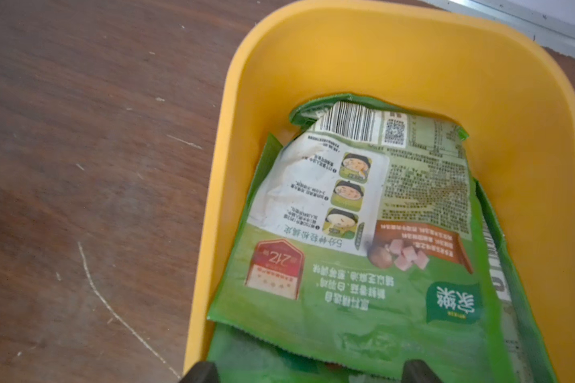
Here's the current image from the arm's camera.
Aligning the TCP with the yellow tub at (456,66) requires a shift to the right.
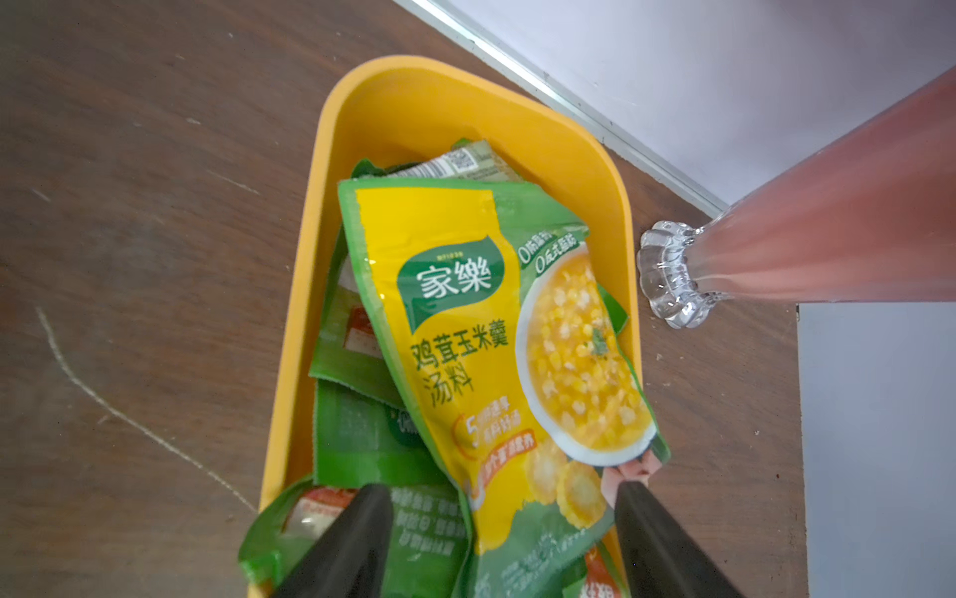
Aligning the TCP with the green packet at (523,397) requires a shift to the right.
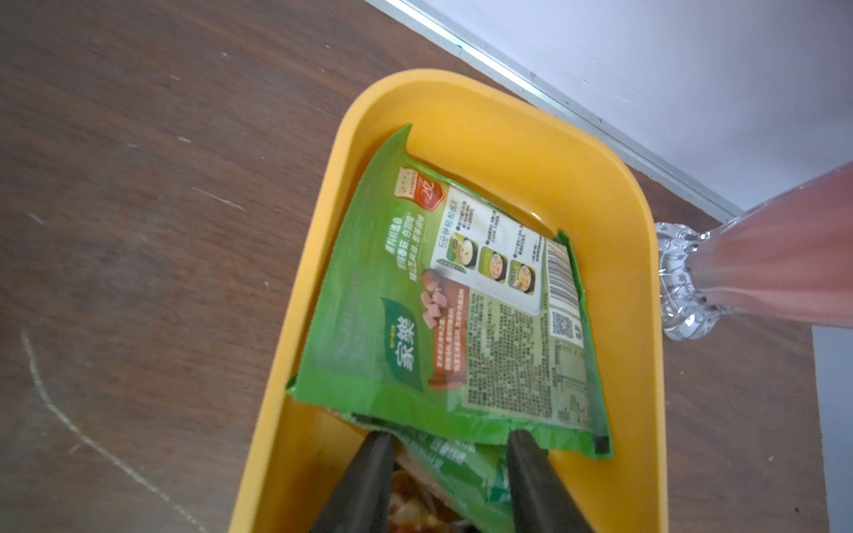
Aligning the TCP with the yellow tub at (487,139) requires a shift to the right.
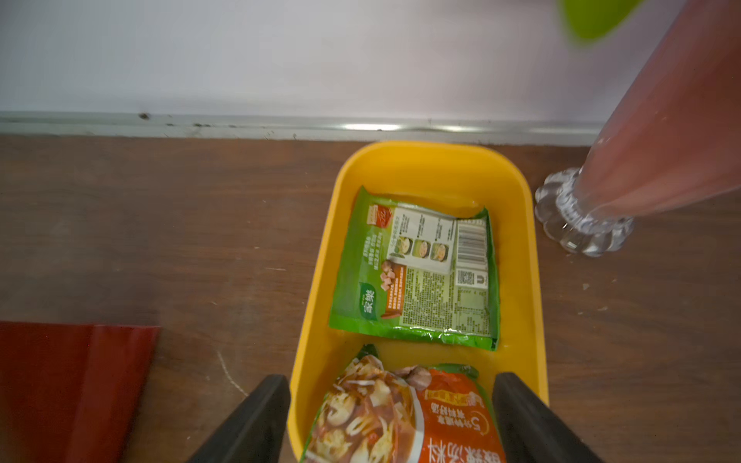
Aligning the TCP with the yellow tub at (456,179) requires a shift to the right.
